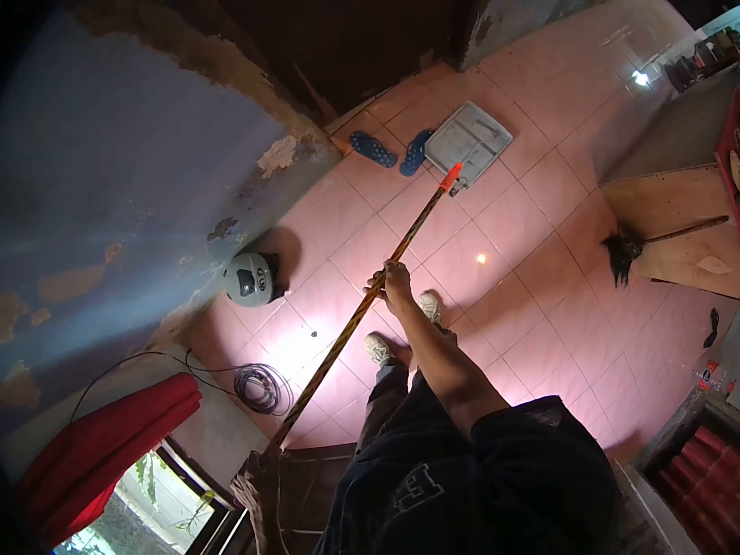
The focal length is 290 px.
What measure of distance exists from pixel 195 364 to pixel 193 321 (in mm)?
246

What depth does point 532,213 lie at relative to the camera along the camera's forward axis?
1124 millimetres

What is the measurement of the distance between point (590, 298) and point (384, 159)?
4.037 ft

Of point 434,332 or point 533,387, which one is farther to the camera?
point 533,387

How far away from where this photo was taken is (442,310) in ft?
4.062

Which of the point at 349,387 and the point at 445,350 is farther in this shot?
the point at 349,387

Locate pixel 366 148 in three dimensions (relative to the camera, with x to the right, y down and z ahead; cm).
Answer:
(-2.7, -57.4, 118.8)

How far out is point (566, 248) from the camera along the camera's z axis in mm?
1130

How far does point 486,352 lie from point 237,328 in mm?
1258

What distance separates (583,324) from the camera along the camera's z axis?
1.151 meters

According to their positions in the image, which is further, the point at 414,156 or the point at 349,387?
the point at 349,387

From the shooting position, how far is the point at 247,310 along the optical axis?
4.476ft

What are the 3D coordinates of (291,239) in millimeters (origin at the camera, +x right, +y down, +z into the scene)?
(-362, -173, 1279)

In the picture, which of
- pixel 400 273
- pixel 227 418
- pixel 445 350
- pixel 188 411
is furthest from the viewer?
pixel 227 418

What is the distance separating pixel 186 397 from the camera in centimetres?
109.8

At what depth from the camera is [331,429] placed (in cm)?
138.2

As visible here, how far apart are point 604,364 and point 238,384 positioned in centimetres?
207.1

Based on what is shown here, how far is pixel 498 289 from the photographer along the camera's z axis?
1201 millimetres

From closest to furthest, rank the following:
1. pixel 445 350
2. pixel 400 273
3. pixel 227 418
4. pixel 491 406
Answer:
1. pixel 491 406
2. pixel 445 350
3. pixel 400 273
4. pixel 227 418

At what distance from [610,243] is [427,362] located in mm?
1264

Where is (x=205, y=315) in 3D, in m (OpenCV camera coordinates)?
(-0.932, 0.206, 1.413)

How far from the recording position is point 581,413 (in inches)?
47.36

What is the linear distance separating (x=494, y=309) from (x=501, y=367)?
300 millimetres
